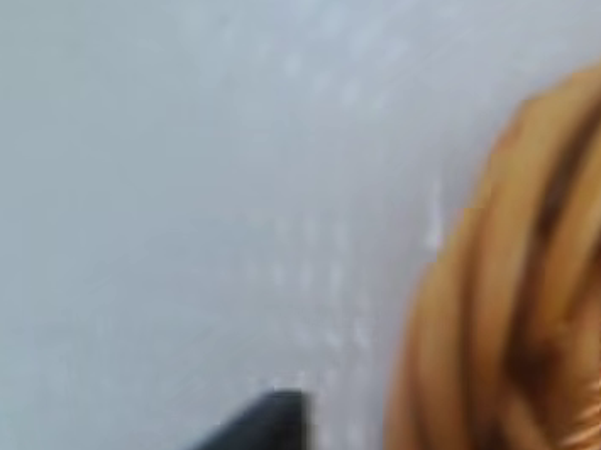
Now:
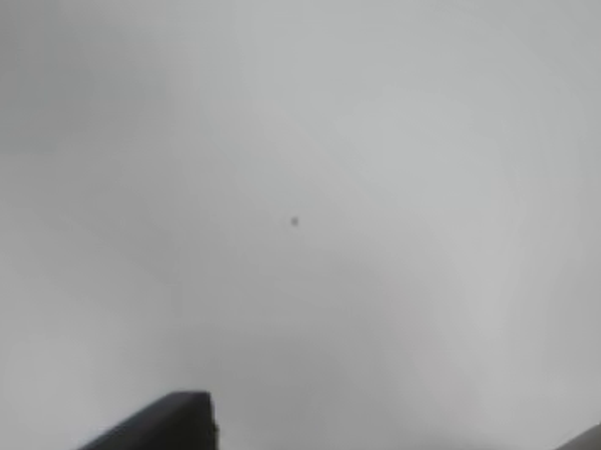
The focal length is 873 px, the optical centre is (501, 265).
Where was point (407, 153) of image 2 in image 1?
out of view
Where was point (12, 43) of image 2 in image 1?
out of view
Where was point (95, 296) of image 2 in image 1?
out of view
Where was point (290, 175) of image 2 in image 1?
out of view
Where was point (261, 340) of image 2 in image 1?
out of view
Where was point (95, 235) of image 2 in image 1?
out of view
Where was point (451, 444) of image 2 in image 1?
out of view
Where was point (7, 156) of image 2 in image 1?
out of view
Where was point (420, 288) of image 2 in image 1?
out of view
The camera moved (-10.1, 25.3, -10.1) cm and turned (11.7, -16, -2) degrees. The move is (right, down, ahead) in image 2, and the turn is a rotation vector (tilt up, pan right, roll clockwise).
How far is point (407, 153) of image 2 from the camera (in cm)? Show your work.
Match in image 1: out of view, so can't triangulate
Depth ≈ 30.4 cm
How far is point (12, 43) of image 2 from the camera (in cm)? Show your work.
Match in image 1: out of view, so can't triangulate
Depth ≈ 28.9 cm
